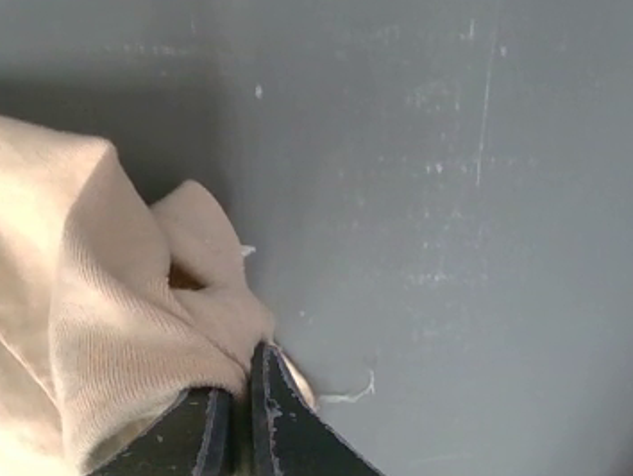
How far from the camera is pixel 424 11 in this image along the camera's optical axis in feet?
0.617

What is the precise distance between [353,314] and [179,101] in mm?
85

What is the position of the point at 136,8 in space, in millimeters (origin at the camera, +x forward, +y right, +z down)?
(182, -47, -60)

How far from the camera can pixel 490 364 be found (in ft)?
0.775

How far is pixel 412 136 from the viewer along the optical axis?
202 millimetres

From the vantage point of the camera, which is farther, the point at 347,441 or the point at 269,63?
the point at 347,441

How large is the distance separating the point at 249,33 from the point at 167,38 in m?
0.022

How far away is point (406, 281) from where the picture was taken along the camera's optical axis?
221 mm

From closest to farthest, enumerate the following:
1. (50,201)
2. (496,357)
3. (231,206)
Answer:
(50,201) < (231,206) < (496,357)

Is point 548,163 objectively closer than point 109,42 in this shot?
No

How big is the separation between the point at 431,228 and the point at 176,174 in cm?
7.8

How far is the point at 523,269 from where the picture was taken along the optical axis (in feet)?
0.729

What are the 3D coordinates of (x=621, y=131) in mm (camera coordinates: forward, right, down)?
(206, 86, -30)

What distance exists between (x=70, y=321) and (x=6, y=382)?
51 millimetres

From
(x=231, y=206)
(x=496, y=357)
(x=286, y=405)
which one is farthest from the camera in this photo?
(x=496, y=357)

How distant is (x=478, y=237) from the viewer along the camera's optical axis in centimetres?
21.7

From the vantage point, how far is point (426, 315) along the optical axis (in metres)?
0.227

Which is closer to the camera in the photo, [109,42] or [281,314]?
[109,42]

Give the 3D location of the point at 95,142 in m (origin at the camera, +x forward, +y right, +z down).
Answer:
(0.177, -0.057, -0.024)

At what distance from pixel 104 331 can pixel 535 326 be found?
0.477 feet

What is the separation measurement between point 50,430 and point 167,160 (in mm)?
81

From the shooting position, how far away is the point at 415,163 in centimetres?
20.5

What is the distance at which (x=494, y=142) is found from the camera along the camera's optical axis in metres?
0.204
